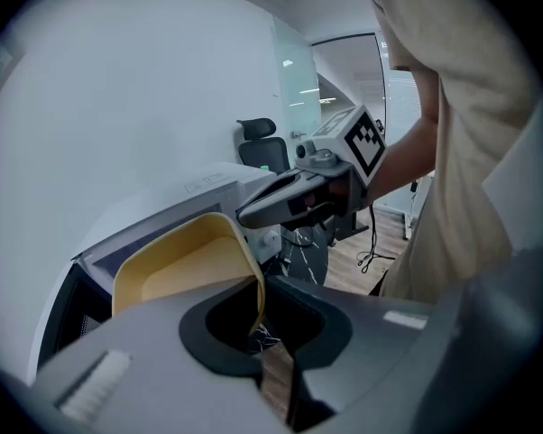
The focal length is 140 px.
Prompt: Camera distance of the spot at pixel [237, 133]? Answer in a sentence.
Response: From the viewpoint of this photo, the spot at pixel [237, 133] is 0.885 m away.

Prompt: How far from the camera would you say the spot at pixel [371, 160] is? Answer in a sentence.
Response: From where the picture was taken, the spot at pixel [371, 160] is about 0.131 m away.

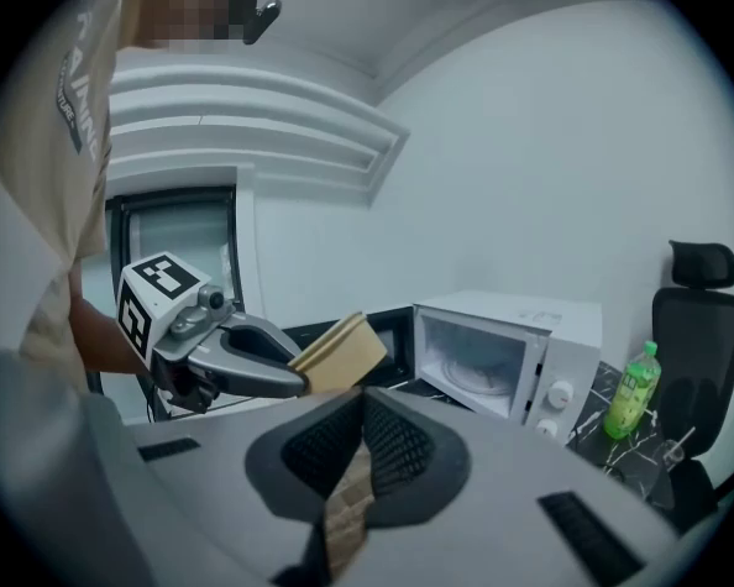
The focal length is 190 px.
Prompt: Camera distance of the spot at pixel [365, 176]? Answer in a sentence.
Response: From the viewpoint of this photo, the spot at pixel [365, 176] is 1.459 m away.

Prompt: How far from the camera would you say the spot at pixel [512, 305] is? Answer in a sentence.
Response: From where the picture was taken, the spot at pixel [512, 305] is about 0.367 m away.

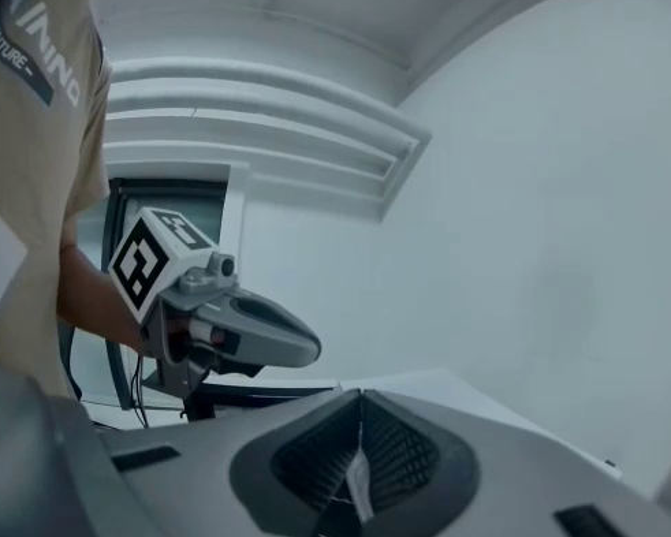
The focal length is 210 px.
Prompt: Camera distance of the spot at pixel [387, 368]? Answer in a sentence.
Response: From the viewpoint of this photo, the spot at pixel [387, 368] is 1.190 m away.

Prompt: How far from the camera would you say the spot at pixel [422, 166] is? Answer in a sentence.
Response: From where the picture was taken, the spot at pixel [422, 166] is about 1.051 m away.

